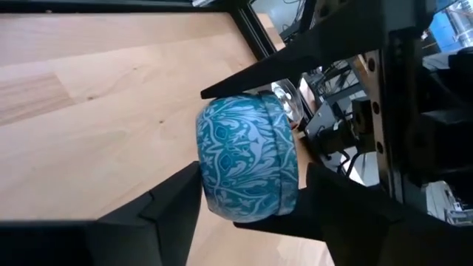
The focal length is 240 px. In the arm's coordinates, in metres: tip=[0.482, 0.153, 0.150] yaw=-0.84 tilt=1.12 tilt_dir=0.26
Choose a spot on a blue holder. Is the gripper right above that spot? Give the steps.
Blue holder: pixel (247, 162)
Spot straight below the gripper: (259, 173)
Gap right in the image ≈ -0.015 m
Gap up in the image ≈ -0.003 m
Image right, in the arm's axes = (cos(yaw), sin(yaw)) = (cos(-0.84), sin(-0.84)) = (0.667, -0.745)
Image up, in the arm's axes = (-sin(yaw), cos(yaw)) = (0.745, 0.667)
Move = gap right · image right + gap up · image up = -0.015 · (0.667, -0.745) + (-0.003) · (0.745, 0.667) = (-0.012, 0.009) m
Goal = tip + move = (0.482, 0.153) + (-0.012, 0.009) = (0.470, 0.162) m
Distance to move = √((-0.012)² + 0.009²) = 0.015 m
Lined up (within 0.02 m)? 0.015 < 0.02, so yes
